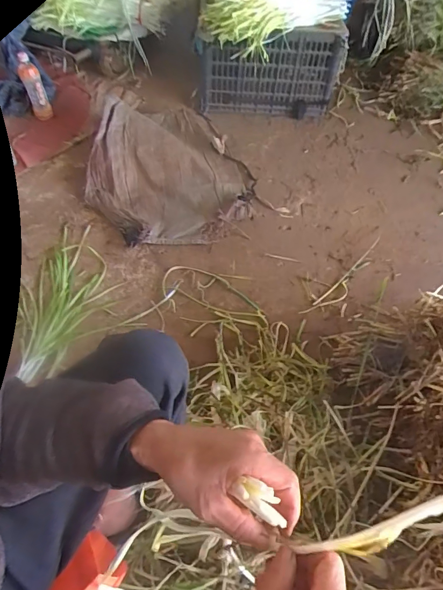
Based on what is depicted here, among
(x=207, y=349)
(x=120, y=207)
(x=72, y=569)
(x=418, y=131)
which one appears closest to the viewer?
(x=72, y=569)

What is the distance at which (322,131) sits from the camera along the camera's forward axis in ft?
4.86

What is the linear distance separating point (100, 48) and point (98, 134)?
0.50 meters

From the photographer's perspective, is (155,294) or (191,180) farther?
(191,180)

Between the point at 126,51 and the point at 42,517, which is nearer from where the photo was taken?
the point at 42,517

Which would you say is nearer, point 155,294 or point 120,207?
point 155,294

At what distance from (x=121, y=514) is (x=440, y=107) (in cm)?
185.7

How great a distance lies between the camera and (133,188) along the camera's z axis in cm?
126.0

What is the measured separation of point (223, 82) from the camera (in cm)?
147.7

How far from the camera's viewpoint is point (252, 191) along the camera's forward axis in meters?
1.26

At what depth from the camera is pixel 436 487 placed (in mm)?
602

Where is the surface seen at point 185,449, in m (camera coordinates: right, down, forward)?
(-0.028, 0.123, 0.314)

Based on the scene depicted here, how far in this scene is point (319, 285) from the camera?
107.1 cm

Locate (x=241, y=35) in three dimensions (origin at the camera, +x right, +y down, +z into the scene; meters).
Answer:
(0.062, -0.825, 1.257)

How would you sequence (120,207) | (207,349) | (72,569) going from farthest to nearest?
(120,207) → (207,349) → (72,569)

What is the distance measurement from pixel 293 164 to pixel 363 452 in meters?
0.95

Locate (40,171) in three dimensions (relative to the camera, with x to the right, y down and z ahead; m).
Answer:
(-0.609, -0.416, 1.330)

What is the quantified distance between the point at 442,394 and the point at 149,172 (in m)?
1.01

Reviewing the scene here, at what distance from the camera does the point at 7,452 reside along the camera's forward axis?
1.200ft

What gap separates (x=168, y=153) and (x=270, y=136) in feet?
1.31

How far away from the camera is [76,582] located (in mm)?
476

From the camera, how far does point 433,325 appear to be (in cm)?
78.5

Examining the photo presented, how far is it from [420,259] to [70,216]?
103.6cm
